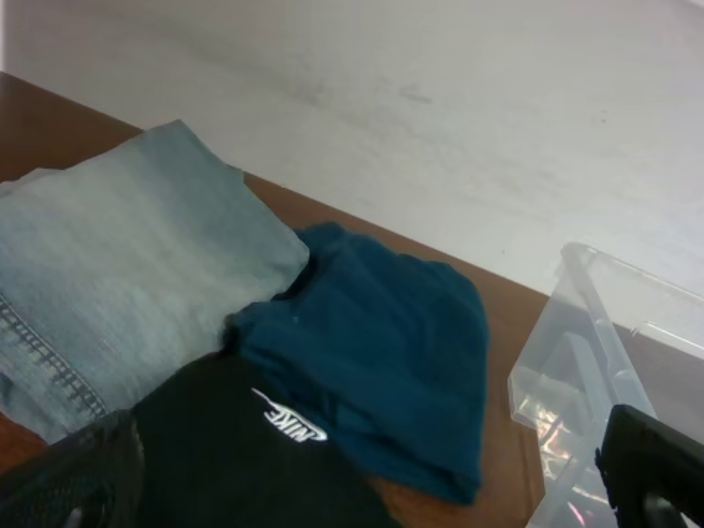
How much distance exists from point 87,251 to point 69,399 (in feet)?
0.37

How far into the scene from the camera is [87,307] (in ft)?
0.87

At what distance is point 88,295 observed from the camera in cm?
27.1

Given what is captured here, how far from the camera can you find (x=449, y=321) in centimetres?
38.7

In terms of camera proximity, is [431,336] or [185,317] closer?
[185,317]

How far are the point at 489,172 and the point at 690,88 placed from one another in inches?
9.16

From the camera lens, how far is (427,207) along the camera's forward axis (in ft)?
2.03

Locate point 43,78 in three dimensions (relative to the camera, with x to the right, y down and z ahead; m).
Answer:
(-0.401, -0.242, 0.638)

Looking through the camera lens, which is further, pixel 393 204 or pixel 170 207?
pixel 393 204

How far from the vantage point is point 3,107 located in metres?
0.56

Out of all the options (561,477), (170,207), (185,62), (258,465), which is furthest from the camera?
(185,62)

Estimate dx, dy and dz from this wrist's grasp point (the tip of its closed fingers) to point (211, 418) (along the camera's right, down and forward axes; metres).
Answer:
(-0.078, 0.048, 0.160)

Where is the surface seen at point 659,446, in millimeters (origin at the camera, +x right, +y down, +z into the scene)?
(50, 30, 74)

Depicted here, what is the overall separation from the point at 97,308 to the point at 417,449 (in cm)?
19.9

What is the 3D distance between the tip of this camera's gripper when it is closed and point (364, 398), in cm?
19.8

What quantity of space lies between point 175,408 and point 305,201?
0.41 meters

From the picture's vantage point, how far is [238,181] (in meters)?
0.40

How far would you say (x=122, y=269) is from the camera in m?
0.31

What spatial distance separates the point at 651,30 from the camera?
48.6cm

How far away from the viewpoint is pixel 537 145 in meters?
0.56

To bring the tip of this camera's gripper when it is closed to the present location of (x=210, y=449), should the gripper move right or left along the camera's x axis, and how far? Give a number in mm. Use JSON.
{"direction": "left", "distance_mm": 75}

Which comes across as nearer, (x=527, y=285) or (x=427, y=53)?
(x=427, y=53)

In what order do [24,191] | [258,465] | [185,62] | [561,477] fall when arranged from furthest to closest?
1. [185,62]
2. [24,191]
3. [561,477]
4. [258,465]

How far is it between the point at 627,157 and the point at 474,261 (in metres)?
0.22

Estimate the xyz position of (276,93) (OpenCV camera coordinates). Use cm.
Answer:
(-9.2, -21.0, 59.0)

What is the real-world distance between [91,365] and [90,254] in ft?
0.30

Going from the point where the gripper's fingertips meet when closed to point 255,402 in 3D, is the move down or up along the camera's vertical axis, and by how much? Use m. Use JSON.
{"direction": "down", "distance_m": 0.045}
